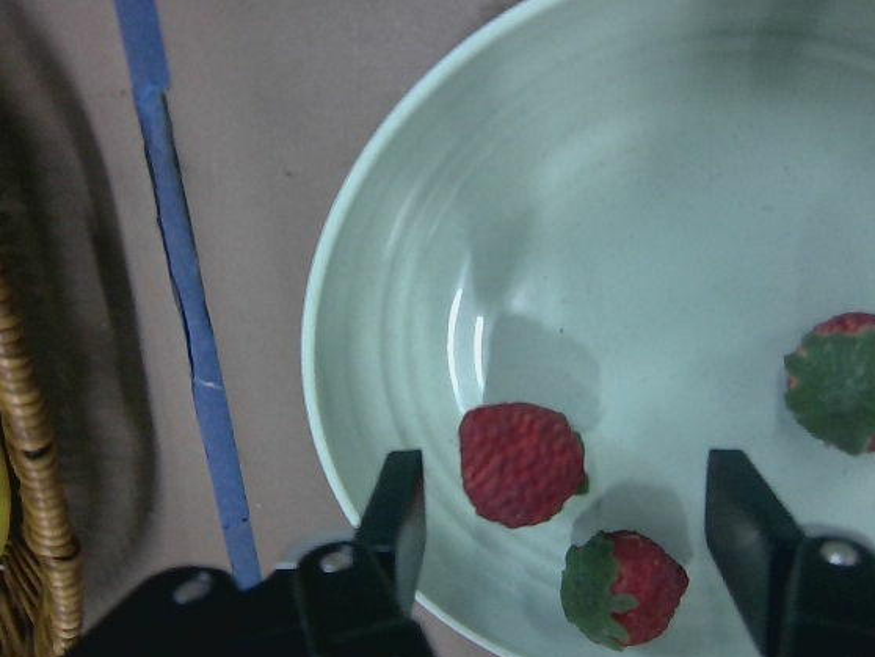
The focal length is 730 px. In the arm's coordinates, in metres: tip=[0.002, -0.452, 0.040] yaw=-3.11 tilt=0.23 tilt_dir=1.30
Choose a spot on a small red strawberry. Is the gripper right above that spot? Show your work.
Small red strawberry: pixel (521, 447)
Where the gripper would land: (570, 395)
Gap right in the image ≈ -0.012 m
Gap up in the image ≈ -0.004 m
Image right, in the arm's axes = (cos(yaw), sin(yaw)) = (cos(-3.11), sin(-3.11)) = (-1.000, -0.032)
Image up, in the arm's axes = (-sin(yaw), cos(yaw)) = (0.032, -1.000)
Move = gap right × image right + gap up × image up = -0.012 × (-1.000, -0.032) + (-0.004) × (0.032, -1.000) = (0.012, 0.004) m
Goal = tip + move = (0.002, -0.452) + (0.012, 0.004) = (0.014, -0.448) m
Length of the move = √(0.012² + 0.004²) = 0.013 m
Lined up (within 0.02 m)? 0.013 < 0.02, so yes
